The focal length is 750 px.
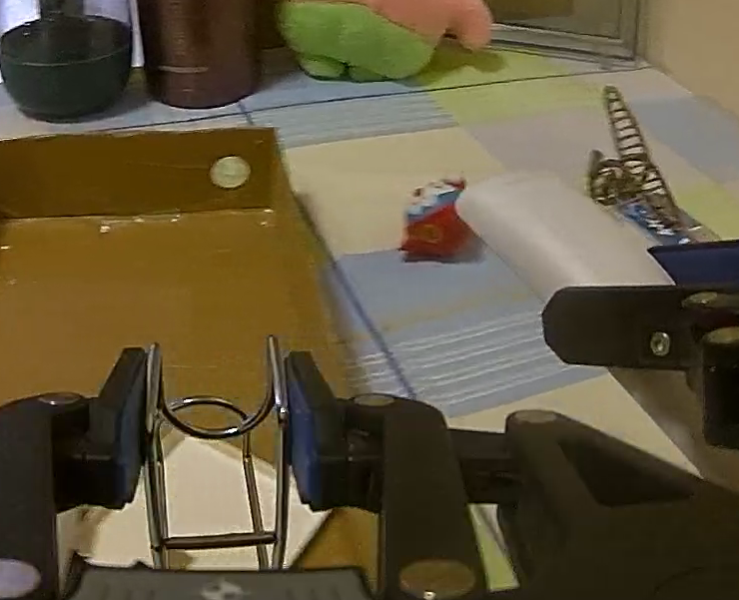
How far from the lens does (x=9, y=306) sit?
409 mm

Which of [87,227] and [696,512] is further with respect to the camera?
[87,227]

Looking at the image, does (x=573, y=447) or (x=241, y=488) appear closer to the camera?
(x=573, y=447)

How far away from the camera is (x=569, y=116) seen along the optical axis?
25.89 inches

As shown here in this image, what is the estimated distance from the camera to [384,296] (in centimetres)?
45.9

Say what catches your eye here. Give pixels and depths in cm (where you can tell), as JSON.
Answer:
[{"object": "chrome wire rack", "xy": [214, 475]}, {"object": "glass jar", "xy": [64, 21]}, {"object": "open cardboard box", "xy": [82, 271], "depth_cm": 44.3}]

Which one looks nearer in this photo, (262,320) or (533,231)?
(533,231)

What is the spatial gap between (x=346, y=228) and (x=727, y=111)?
0.45 meters

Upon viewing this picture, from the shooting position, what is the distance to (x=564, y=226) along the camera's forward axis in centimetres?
19.5

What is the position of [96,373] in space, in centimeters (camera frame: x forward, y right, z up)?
(37.9, -14.4, -4.2)

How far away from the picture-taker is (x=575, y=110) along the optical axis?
667 mm

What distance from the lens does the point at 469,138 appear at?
0.61m

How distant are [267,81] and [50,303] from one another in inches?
13.64

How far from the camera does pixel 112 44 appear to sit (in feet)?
1.92

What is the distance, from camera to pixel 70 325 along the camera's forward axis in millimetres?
404

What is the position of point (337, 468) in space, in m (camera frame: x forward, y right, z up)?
(0.103, -0.004, -0.024)

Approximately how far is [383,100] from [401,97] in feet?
0.06

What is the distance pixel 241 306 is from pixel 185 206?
107 millimetres
